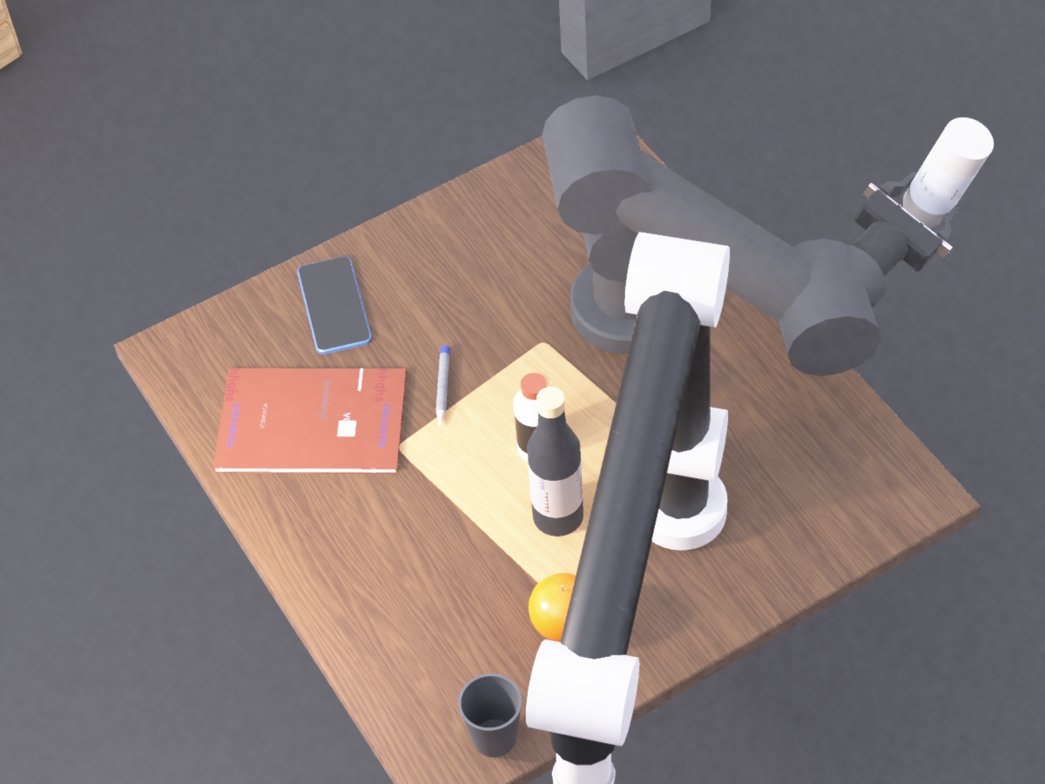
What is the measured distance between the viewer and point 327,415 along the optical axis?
100.75 inches

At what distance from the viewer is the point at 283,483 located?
2514 mm

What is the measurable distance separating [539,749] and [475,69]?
190.6 cm

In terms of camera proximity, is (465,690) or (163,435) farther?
(163,435)

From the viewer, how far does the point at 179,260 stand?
3.667 m

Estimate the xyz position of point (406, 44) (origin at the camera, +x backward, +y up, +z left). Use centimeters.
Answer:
(-396.0, 65.4, 21.9)

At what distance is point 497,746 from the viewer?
88.76 inches

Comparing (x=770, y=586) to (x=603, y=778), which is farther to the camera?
(x=770, y=586)

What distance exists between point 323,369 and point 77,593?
2.858ft

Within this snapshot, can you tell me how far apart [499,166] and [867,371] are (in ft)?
3.013

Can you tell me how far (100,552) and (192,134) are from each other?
2.965 ft

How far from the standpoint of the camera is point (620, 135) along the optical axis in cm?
238.7

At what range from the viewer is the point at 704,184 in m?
3.712

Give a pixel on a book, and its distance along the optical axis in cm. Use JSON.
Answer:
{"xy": [311, 421], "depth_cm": 255.6}

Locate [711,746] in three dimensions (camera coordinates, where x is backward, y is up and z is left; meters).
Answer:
(-3.056, -0.517, -0.274)

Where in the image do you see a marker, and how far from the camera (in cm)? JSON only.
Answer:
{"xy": [442, 382], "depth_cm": 257.4}

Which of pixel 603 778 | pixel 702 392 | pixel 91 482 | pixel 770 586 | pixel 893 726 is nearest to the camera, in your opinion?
pixel 603 778

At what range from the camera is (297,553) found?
245.4cm

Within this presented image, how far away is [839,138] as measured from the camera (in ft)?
12.339
